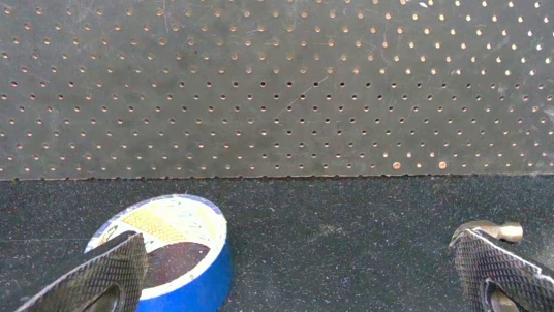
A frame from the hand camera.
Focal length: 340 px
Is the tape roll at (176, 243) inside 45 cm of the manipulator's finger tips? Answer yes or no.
Yes
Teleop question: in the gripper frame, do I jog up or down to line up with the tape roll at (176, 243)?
Down
